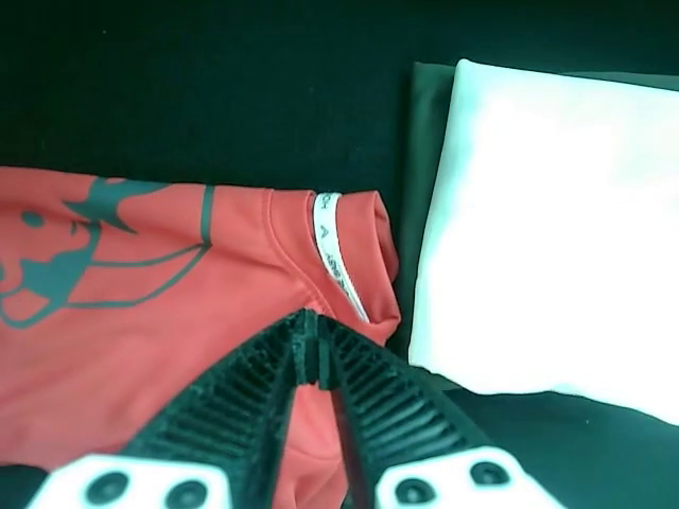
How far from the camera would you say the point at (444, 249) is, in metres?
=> About 0.214 m from the camera.
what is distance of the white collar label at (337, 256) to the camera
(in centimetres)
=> It's about 22.2 cm away.
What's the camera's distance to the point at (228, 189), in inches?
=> About 9.0 in from the camera.
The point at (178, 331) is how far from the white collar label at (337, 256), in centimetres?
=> It's about 8.1 cm.
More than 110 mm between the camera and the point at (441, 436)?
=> no
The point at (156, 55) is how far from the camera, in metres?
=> Close to 0.239 m.
